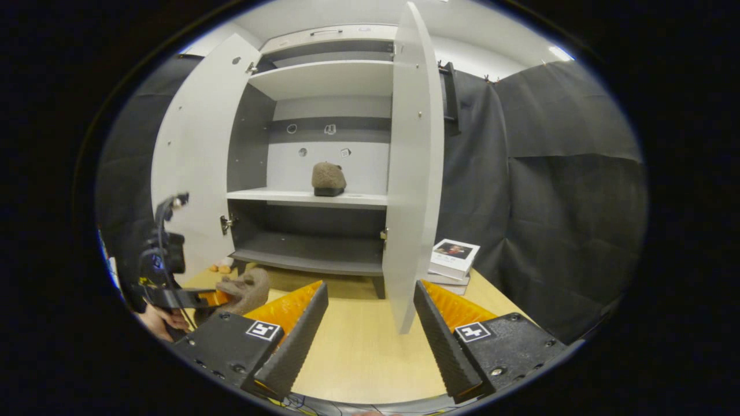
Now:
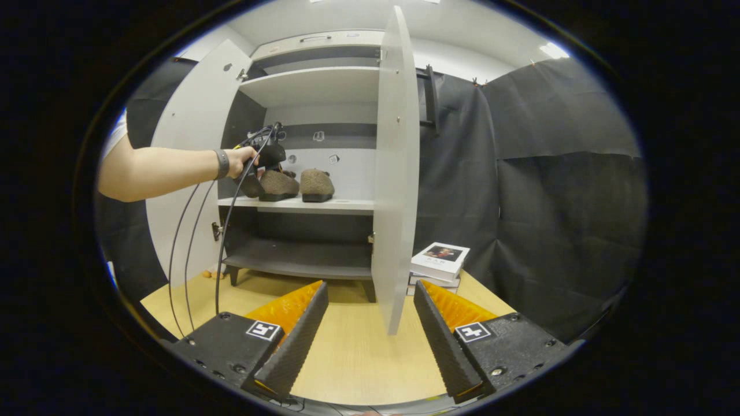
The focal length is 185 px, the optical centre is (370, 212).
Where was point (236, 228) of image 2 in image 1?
[245, 221]
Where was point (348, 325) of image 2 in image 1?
[357, 322]
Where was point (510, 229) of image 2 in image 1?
[519, 227]
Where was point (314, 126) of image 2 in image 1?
[325, 119]
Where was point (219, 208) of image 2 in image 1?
[228, 201]
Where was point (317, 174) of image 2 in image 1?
[330, 167]
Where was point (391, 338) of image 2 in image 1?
[401, 336]
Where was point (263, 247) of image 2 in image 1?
[272, 241]
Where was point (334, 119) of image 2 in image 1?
[346, 113]
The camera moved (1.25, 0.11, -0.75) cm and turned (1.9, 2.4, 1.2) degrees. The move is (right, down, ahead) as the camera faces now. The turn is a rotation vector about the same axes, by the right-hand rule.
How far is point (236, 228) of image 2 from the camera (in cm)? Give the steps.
Same point in image 1: (245, 221)
Lens distortion: too large to triangulate
Depth ~ 51.8 cm
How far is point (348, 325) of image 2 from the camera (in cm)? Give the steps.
Same point in image 1: (357, 322)
Lens distortion: too large to triangulate
Depth ~ 38.6 cm
